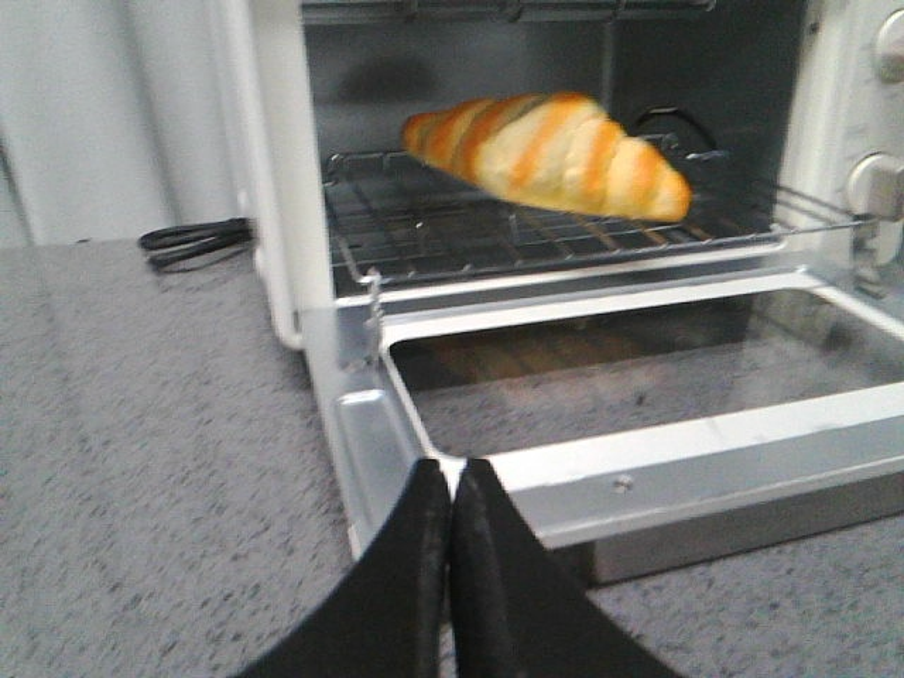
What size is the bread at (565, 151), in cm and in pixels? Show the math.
Physical size: about 14.7 cm
Endpoints: (402, 130), (669, 165)
Apparent size = sqrt((669 - 402)^2 + (165 - 130)^2) = 269 px
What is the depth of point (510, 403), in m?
0.325
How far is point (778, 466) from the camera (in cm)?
22.4
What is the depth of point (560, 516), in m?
0.206
